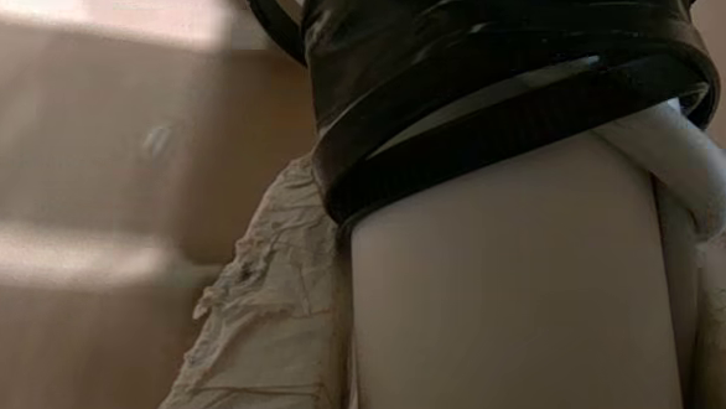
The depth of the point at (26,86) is 30.7 cm.
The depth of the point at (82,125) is 30.3 cm.
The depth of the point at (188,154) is 30.7 cm.
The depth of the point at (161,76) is 32.6 cm.
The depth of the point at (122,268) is 27.3 cm.
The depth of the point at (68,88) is 31.1 cm.
